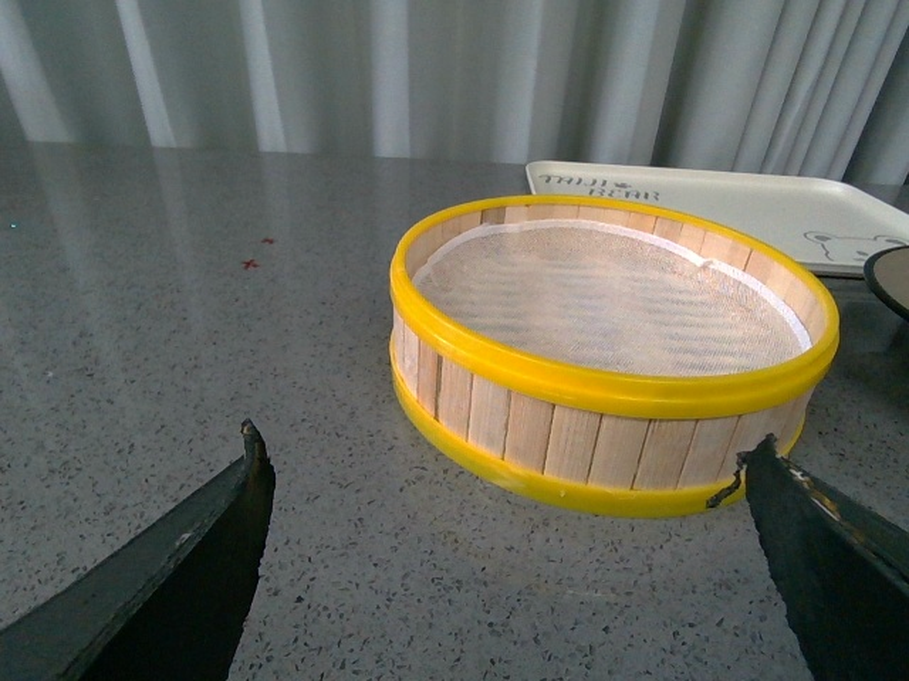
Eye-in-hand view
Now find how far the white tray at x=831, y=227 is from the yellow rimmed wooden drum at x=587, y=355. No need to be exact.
46 cm.
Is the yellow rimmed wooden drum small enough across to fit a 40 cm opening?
Yes.
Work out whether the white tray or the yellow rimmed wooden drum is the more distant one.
The white tray.
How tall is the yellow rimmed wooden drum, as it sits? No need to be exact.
7 cm.
